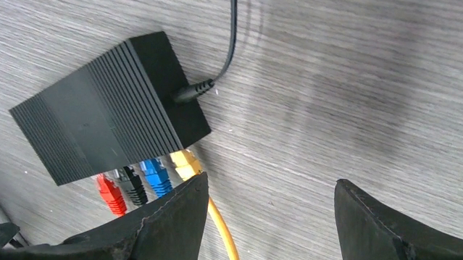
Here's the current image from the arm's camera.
Are my fingertips within 7 cm of the red plug at (x=111, y=195)? (yes/no)
No
how far from the ribbed black plastic switch box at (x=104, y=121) are the gripper tips right now
Report lengths in centimetres. A rough figure will do.
About 12 cm
Tell me the sideways offset of the yellow plug at (x=188, y=166) relative to the end effector. Report lengths in centimetres. A rough figure will do.
5 cm to the left
fingertips to the yellow plug at (x=188, y=166), forward component along the tool axis only (centimetres)? A rough figure will do.
About 3 cm
